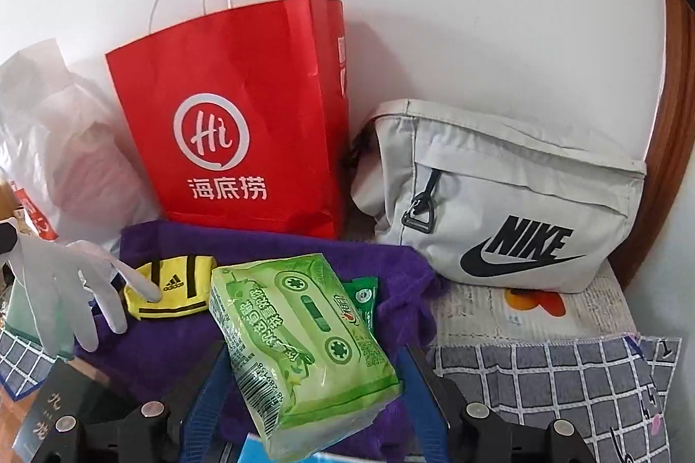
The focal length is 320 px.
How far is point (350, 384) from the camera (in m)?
0.095
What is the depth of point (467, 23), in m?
0.242
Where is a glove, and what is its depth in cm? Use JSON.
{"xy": [51, 270], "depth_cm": 14.5}
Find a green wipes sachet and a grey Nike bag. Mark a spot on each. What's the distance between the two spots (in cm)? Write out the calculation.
Green wipes sachet: pixel (315, 378), depth ≈ 9.3 cm
Grey Nike bag: pixel (509, 203), depth ≈ 24.4 cm
Offset in the image plane ≈ 19.9 cm
Depth offset = 24.4 - 9.3 = 15.1 cm
Straight-line distance = sqrt(offset in the image plane^2 + depth offset^2) = sqrt(19.9^2 + 15.1^2) = 25.0 cm
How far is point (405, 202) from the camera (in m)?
0.297
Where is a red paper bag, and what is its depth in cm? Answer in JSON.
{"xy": [233, 99], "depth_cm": 24.6}
